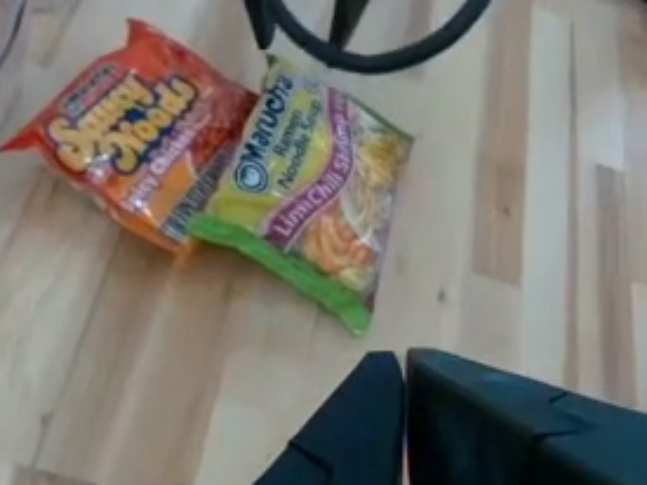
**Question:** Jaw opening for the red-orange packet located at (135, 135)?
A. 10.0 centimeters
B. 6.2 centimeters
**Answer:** A.

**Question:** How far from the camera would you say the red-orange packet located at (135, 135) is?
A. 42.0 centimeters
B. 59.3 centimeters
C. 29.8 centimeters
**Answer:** A.

